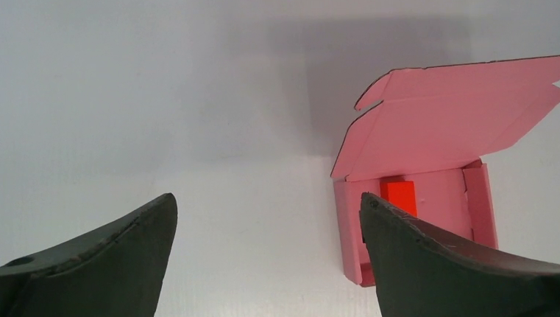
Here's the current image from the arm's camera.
Out of the surface at [558, 212] and the surface at [450, 297], the one further from the camera is the surface at [558, 212].
The distance from the surface at [558, 212] to the surface at [450, 297] is thirty-two centimetres.
By my estimate, the surface at [282, 304] is twenty-six centimetres from the camera.
From the viewpoint of this photo, the surface at [245, 121] is twenty-six centimetres away.
Checking the surface at [499, 22] against the surface at [408, 70], the farther from the camera turns out to be the surface at [499, 22].
The surface at [380, 112] appears at a camera distance of nineteen centimetres.
